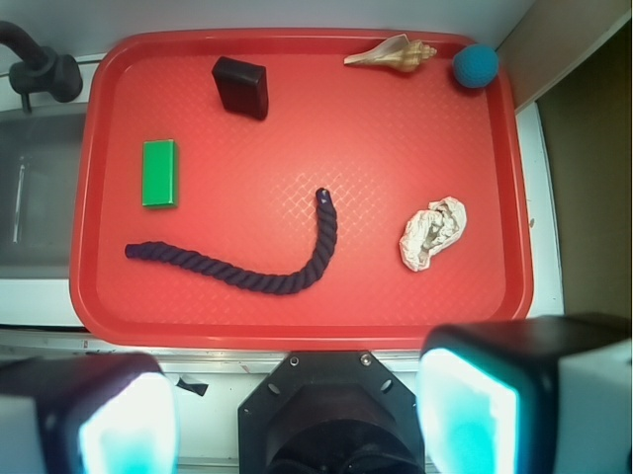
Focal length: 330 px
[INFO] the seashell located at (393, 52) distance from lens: 30.4 centimeters
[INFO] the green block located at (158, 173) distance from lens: 28.3 centimeters
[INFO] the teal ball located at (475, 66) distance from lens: 29.6 centimeters
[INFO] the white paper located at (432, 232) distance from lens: 28.5 centimeters
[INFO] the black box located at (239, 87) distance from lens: 27.3 centimeters
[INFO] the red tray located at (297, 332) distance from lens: 27.3 centimeters
